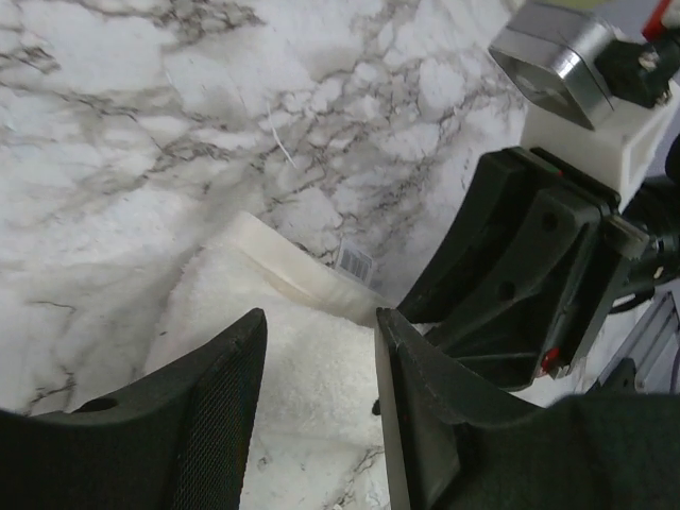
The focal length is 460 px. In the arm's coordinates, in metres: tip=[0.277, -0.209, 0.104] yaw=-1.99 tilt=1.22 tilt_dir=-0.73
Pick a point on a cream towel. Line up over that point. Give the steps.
Cream towel: pixel (312, 367)
Spot straight below the gripper: (197, 333)
Gap right in the image ≈ 0.022 m
Gap up in the image ≈ -0.015 m
Image right, in the arm's axes = (cos(yaw), sin(yaw)) = (cos(-1.99), sin(-1.99)) = (-0.407, -0.913)
Image up, in the arm's axes = (-sin(yaw), cos(yaw)) = (0.913, -0.407)
Move = gap right × image right + gap up × image up = 0.022 × (-0.407, -0.913) + (-0.015) × (0.913, -0.407) = (-0.023, -0.014) m
Target = tip + move = (0.277, -0.209) + (-0.023, -0.014) = (0.254, -0.223) m
Length of the move = √((-0.023)² + (-0.014)²) = 0.027 m
Lined up already (within 0.02 m)? 0.027 ≥ 0.02, so no
